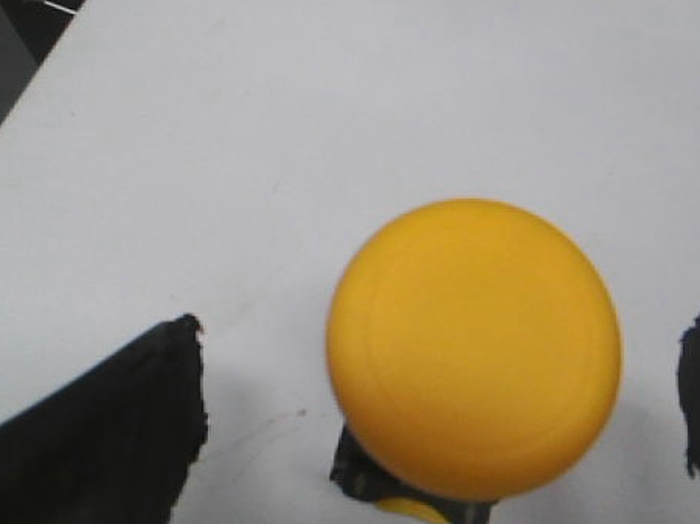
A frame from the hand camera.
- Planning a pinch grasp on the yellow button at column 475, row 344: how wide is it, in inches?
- around 1.5 in
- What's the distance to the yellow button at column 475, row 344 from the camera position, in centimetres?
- around 9.6 cm
